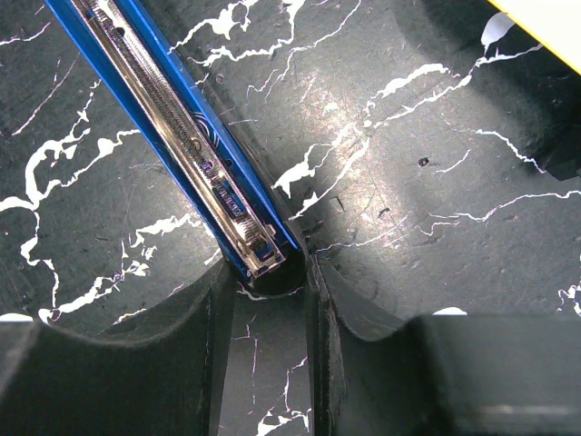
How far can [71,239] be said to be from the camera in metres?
0.155

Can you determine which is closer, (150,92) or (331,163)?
(150,92)

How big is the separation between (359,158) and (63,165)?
0.408 ft

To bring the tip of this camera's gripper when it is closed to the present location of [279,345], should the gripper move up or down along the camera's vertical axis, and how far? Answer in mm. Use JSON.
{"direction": "down", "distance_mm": 39}

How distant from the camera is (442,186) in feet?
0.479

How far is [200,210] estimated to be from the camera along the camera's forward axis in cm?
13.5

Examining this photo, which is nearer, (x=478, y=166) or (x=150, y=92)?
(x=150, y=92)

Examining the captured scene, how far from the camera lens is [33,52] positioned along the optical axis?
0.467ft

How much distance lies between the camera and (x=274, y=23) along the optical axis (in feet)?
0.452

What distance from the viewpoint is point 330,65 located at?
0.140 m

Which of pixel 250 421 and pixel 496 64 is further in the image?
pixel 250 421

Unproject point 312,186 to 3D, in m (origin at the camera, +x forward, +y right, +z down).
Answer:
(0.148, 0.009, -0.014)

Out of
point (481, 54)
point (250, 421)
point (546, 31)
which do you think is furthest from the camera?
point (250, 421)

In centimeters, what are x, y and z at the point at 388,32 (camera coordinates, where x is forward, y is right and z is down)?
(13.7, 3.7, -7.3)

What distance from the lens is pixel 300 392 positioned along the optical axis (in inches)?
6.42

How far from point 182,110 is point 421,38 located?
0.095 meters

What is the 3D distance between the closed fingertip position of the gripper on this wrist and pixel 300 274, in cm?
1.4

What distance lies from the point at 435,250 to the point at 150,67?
0.131 m

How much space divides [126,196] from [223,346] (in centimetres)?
8.3

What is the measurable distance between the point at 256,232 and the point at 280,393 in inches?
3.17

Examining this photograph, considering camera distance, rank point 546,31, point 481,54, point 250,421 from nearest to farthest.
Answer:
1. point 546,31
2. point 481,54
3. point 250,421

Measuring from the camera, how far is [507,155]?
0.143m

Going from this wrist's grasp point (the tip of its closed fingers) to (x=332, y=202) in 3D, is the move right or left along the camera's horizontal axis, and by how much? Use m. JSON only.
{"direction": "right", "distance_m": 0.025}

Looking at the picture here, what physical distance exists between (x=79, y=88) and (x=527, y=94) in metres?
0.180

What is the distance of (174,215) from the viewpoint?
5.96 inches

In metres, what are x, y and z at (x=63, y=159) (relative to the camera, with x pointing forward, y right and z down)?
(0.149, -0.096, -0.026)

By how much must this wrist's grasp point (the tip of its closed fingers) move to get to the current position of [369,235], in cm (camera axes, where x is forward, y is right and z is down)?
(0.1, 4.1, -1.1)
